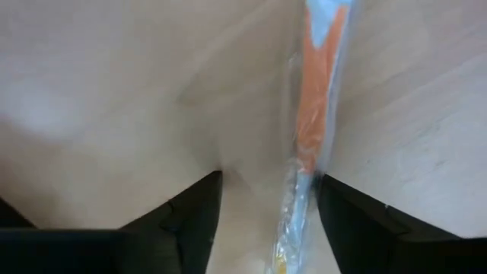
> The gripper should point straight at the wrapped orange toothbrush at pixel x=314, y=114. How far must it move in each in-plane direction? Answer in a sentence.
Jog 1.5 centimeters right and 3.4 centimeters up.
